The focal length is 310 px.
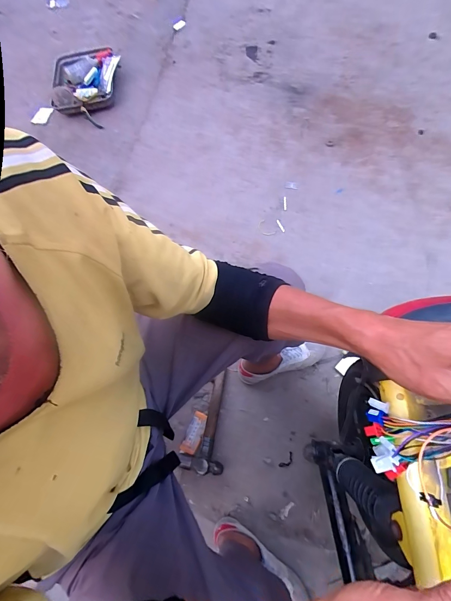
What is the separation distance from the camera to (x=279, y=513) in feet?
2.624

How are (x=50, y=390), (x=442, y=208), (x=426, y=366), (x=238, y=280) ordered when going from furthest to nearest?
(x=442, y=208) > (x=238, y=280) > (x=426, y=366) > (x=50, y=390)

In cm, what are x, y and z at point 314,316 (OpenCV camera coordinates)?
(9.8, 1.7, 33.9)

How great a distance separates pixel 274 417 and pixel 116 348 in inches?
26.67

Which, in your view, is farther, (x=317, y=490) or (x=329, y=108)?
(x=329, y=108)

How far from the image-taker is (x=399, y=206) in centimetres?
109.2

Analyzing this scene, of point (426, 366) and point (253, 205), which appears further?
point (253, 205)

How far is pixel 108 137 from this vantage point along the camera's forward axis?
4.108 ft

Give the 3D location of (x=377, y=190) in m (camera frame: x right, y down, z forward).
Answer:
(0.551, -0.401, 1.115)

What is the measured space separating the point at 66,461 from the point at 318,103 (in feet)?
4.715

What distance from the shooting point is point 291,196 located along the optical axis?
3.662 ft

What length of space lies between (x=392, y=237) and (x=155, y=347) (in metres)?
0.933

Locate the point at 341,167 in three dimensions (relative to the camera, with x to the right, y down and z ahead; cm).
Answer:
(43.1, -49.4, 114.3)

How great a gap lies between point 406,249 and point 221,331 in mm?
859

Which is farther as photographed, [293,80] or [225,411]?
[293,80]

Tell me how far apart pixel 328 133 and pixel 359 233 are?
43.5 cm

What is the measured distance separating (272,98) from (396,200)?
25.27 inches

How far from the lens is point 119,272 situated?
0.331 m

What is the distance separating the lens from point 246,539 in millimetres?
717

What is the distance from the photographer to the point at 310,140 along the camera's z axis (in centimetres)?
118.5

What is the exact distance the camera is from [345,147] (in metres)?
1.183

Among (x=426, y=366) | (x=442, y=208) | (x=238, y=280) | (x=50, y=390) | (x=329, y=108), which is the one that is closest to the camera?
(x=50, y=390)

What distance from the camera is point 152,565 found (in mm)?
431
